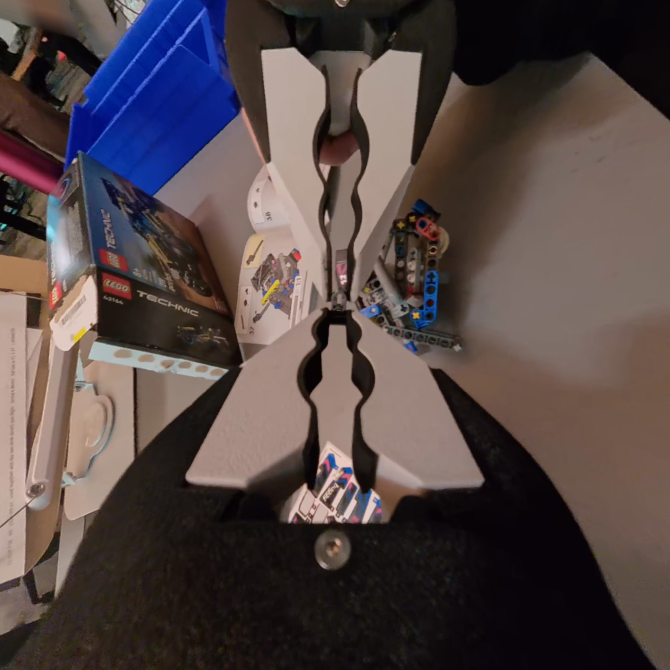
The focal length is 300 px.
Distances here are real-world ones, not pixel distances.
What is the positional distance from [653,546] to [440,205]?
0.255 metres

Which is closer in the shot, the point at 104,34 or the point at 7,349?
the point at 7,349

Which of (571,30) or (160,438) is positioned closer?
(160,438)

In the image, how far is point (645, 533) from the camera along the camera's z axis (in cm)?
15.2

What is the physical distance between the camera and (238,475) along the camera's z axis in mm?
64

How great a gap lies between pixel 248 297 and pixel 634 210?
32.4 centimetres

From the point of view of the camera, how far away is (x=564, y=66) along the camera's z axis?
23.8 centimetres

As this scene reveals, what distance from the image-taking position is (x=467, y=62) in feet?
0.747

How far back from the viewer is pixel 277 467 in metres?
0.066

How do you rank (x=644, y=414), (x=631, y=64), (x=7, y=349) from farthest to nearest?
(x=7, y=349), (x=631, y=64), (x=644, y=414)

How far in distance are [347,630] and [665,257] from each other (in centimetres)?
25.3

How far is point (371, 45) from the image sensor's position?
12.7cm

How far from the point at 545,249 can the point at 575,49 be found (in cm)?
16.0

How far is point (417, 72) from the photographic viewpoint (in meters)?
0.124

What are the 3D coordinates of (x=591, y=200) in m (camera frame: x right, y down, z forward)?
(0.174, -0.091, 0.206)

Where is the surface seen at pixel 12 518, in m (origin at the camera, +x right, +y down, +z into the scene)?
(-0.276, 0.157, 0.251)

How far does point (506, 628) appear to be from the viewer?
0.133ft

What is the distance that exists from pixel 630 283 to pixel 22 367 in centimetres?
51.9

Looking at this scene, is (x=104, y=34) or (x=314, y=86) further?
(x=104, y=34)

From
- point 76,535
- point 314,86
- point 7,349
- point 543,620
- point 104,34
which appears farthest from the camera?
point 104,34

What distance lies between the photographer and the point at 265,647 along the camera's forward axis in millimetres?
39

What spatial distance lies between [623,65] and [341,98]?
0.759 feet

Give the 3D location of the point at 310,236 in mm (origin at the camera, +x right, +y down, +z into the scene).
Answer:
(-11, -43, 133)
